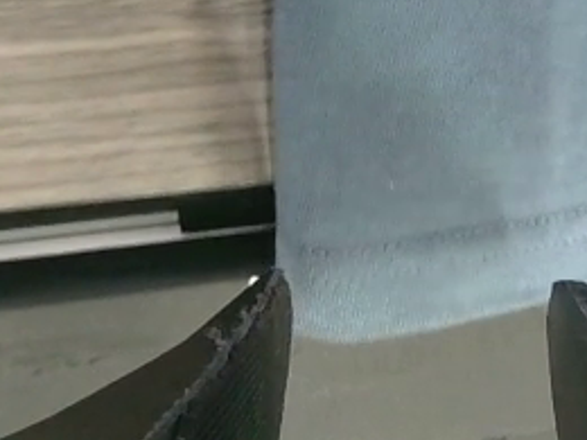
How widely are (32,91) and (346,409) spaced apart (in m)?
0.097

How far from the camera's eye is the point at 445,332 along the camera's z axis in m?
0.185

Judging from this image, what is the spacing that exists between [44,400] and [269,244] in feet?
0.184

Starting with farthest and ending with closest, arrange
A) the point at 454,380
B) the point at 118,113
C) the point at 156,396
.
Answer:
the point at 454,380 > the point at 118,113 > the point at 156,396

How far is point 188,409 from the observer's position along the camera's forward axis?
0.095 meters

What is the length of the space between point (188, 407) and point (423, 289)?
0.083 meters

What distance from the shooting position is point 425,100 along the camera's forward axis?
0.493 feet

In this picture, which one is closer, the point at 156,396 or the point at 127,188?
the point at 156,396

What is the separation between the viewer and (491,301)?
17.6cm

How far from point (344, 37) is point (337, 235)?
0.125 ft

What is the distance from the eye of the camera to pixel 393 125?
0.152 metres

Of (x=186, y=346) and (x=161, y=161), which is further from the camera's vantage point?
(x=161, y=161)

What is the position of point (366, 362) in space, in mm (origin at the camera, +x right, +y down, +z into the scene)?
(16, 30, 188)

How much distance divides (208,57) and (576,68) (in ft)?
0.206

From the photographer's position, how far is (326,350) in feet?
0.605

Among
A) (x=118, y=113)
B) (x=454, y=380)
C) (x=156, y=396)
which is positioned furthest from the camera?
(x=454, y=380)

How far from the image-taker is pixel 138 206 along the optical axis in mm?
158

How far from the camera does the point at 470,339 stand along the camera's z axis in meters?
0.188

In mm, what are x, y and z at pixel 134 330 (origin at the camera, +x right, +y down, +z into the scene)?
(-29, 21, 176)

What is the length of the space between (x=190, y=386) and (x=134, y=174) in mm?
59

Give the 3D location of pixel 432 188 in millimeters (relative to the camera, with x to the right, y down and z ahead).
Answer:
(26, -6, 161)

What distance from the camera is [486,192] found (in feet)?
0.533
